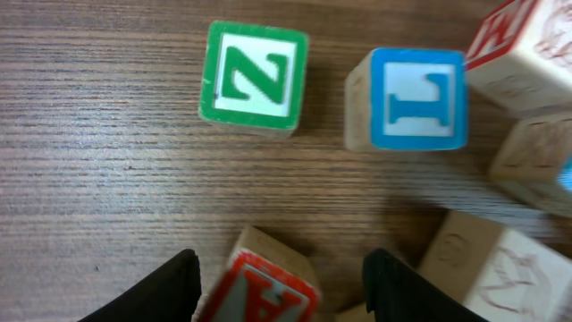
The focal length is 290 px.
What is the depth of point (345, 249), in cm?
12.0
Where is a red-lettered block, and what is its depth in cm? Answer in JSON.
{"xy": [519, 55], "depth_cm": 9.2}
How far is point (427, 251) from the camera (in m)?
0.120
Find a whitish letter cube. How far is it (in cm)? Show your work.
Pixel: (256, 54)
Edges: (203, 73), (303, 85)
Size in pixels = √((303 − 203)² + (85 − 73)²) = 101 px
True size ≈ 3.0 cm
Depth = focal length × true size / size in pixels = 290 × 3.0 / 101 = 8.6 cm
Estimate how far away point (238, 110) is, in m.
0.088
